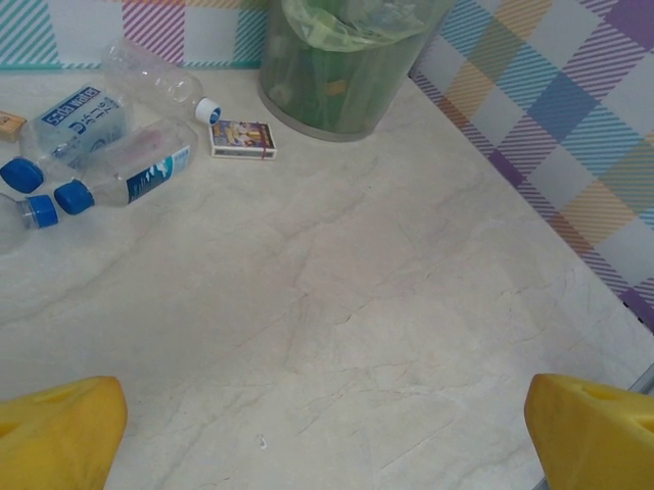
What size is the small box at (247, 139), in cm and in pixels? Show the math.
True size ≈ 8.6 cm
Edge pixels: (209, 138), (272, 141)
Size in the image = √((272 - 209)² + (141 - 138)²) = 63 px
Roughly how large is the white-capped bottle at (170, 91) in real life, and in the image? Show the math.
True size ≈ 16.9 cm
Edge pixels: (103, 54), (219, 118)
Size in the image = √((219 - 103)² + (118 - 54)²) = 132 px
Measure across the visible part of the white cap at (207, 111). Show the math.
True size ≈ 3.2 cm
Edge pixels: (196, 106), (219, 117)
Size in the image = √((219 - 196)² + (117 - 106)²) = 25 px
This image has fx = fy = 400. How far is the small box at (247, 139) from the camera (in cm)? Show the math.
Depth = focal length × true size / size in the image = 400 × 8.6 / 63 = 54.6 cm
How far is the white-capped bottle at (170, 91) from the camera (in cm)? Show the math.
Depth = focal length × true size / size in the image = 400 × 16.9 / 132 = 51.2 cm
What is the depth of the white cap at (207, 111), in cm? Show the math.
Depth = focal length × true size / size in the image = 400 × 3.2 / 25 = 51.2 cm
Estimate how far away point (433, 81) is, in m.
0.900
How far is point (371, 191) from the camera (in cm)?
59.1
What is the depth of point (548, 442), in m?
0.086
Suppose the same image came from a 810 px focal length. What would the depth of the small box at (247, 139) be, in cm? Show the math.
Depth = focal length × true size / size in the image = 810 × 8.6 / 63 = 110.6 cm
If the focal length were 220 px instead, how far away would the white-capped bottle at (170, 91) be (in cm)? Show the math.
Depth = focal length × true size / size in the image = 220 × 16.9 / 132 = 28.2 cm
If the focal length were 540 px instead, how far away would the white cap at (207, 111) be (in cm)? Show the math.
Depth = focal length × true size / size in the image = 540 × 3.2 / 25 = 69.1 cm
